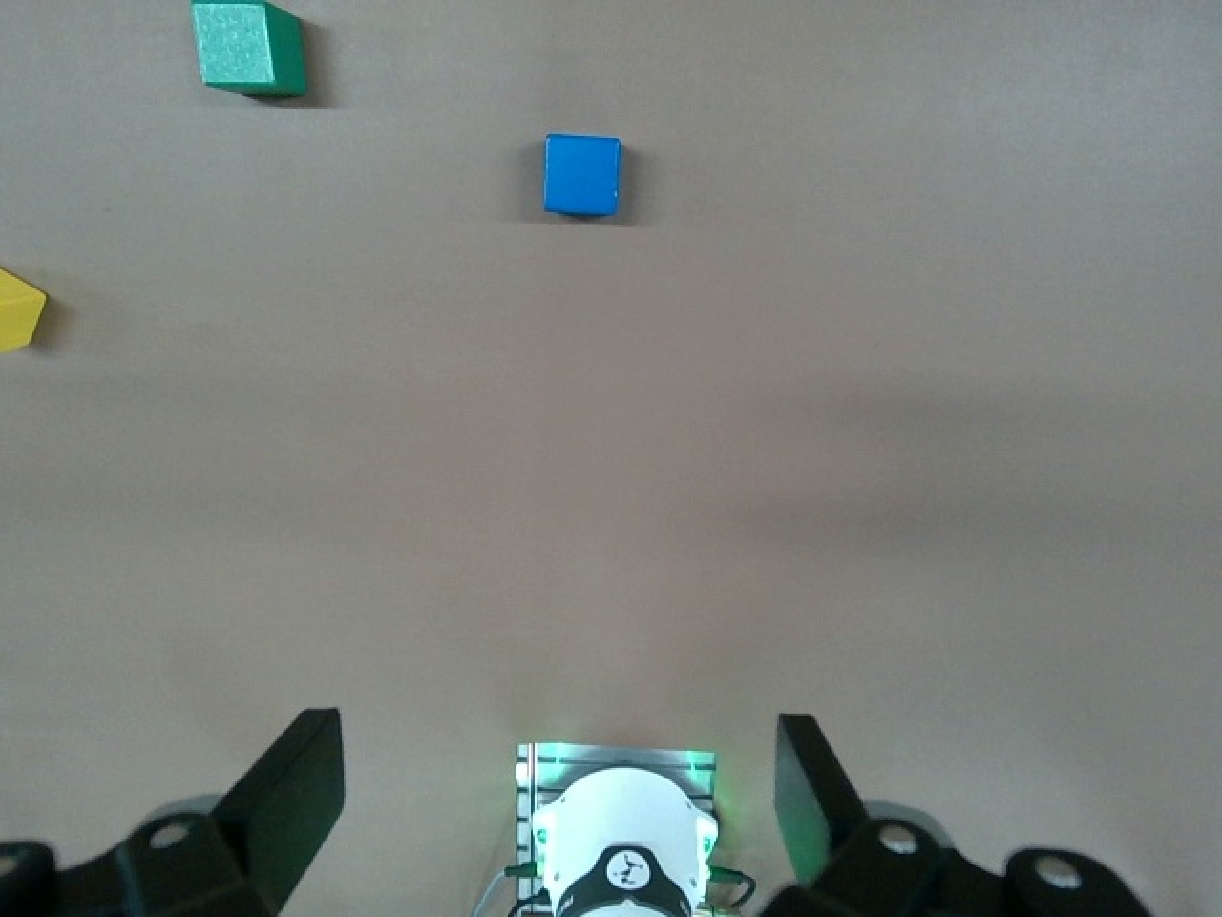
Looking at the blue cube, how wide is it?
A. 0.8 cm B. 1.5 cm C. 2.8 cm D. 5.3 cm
D.
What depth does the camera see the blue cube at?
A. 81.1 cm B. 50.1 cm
B.
